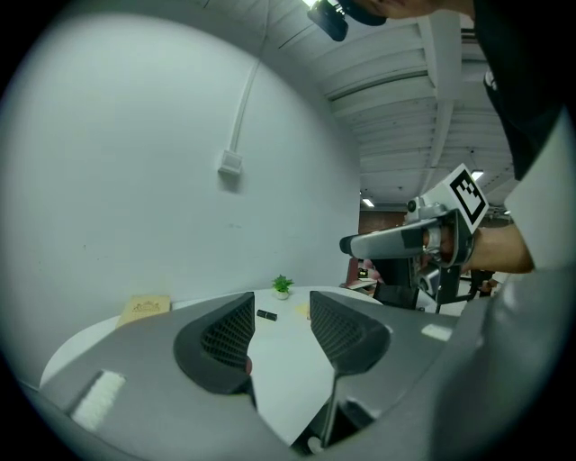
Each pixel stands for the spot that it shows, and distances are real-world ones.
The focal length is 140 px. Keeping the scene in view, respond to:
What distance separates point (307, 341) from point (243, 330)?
39.0cm

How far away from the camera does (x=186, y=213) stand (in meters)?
0.436

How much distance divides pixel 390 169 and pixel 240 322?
11.936 feet

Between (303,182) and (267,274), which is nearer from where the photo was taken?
(267,274)

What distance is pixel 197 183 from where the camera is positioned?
0.451 meters

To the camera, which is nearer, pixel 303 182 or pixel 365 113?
pixel 303 182

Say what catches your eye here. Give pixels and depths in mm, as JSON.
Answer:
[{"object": "lipstick tube", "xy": [266, 315], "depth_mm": 435}]

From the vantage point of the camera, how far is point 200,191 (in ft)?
1.516

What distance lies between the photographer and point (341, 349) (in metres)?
0.062

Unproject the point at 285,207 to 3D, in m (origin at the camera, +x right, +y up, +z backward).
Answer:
(0.007, 0.127, -0.792)

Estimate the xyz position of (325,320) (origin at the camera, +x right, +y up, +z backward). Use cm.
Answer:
(2.8, -6.5, -8.2)

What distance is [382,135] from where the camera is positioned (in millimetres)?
1550

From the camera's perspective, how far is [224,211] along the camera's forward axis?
1.776 feet

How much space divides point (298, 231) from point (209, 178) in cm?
61.0

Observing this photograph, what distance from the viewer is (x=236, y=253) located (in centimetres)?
59.4

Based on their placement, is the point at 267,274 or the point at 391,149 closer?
the point at 267,274

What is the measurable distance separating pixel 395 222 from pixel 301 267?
554.4cm

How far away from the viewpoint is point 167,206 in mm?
385
